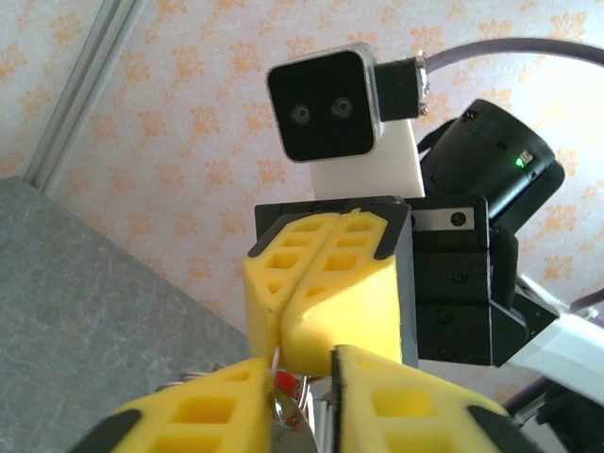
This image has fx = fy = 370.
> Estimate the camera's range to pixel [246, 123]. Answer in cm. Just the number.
62.6
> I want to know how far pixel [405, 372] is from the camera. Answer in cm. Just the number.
7.6
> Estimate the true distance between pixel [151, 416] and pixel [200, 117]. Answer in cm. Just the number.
62.7
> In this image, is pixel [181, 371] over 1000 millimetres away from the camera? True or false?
false
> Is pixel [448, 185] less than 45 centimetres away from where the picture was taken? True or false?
true
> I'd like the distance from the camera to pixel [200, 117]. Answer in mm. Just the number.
633
